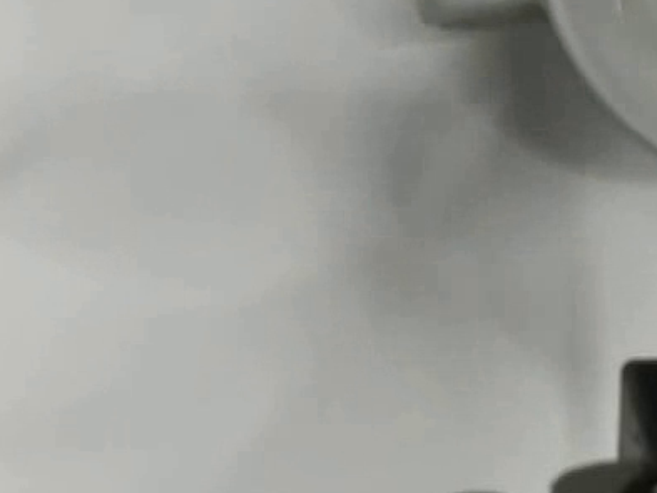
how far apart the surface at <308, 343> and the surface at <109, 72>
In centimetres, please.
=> approx. 10.5 centimetres
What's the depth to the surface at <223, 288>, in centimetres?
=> approx. 40.4 centimetres
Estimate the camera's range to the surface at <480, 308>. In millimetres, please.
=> approx. 389 millimetres
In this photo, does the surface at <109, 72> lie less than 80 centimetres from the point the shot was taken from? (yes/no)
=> yes
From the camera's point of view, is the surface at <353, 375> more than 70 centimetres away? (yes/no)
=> no
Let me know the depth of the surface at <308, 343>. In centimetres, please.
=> approx. 40.1 centimetres
